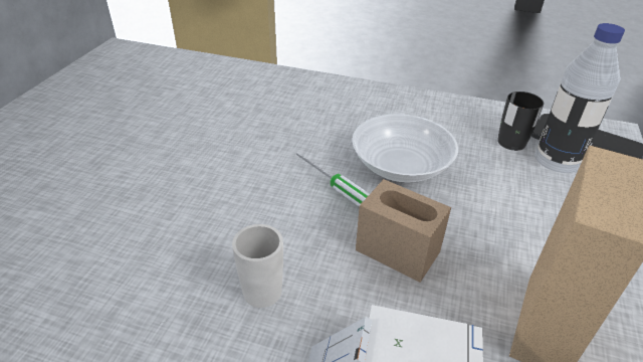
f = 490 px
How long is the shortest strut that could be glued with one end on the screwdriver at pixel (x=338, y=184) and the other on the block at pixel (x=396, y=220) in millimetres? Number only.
12
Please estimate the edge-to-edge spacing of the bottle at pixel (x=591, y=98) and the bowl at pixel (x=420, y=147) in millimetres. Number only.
128
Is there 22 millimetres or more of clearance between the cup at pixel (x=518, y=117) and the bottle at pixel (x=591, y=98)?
no
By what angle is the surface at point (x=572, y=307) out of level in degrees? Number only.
90
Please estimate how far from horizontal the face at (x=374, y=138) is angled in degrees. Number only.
47
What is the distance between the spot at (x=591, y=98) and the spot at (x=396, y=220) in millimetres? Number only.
315
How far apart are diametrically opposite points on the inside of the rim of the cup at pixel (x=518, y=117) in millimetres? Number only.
48
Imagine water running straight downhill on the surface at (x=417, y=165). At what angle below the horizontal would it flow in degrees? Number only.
0
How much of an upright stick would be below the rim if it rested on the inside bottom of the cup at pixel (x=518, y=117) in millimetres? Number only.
69
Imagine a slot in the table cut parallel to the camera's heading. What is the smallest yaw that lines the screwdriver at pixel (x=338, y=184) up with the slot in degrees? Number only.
43
